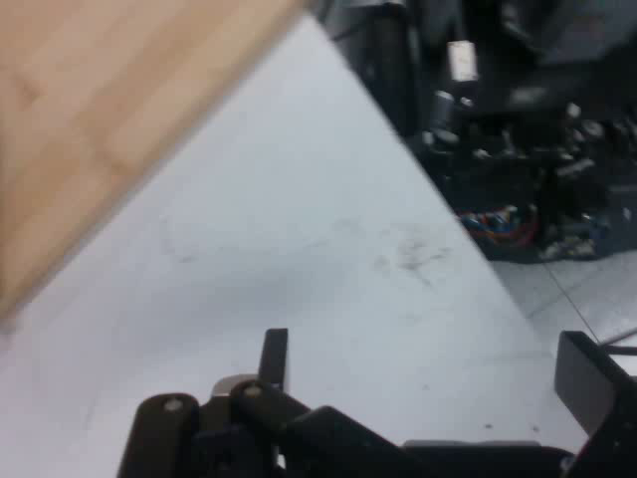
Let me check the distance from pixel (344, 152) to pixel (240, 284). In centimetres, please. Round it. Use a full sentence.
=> The estimated distance from pixel (240, 284) to pixel (344, 152) is 10 centimetres.
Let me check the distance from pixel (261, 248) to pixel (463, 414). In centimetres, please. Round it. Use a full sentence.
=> The estimated distance from pixel (463, 414) to pixel (261, 248) is 15 centimetres.
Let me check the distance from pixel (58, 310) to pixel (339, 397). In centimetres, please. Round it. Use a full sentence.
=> The estimated distance from pixel (339, 397) to pixel (58, 310) is 17 centimetres.
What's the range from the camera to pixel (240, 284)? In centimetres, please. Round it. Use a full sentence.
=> Looking through the camera, pixel (240, 284) is about 35 centimetres away.
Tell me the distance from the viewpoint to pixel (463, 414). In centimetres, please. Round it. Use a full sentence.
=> Relative to the camera, pixel (463, 414) sits at a depth of 33 centimetres.
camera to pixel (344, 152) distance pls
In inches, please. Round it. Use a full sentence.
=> The depth of pixel (344, 152) is 14 inches.
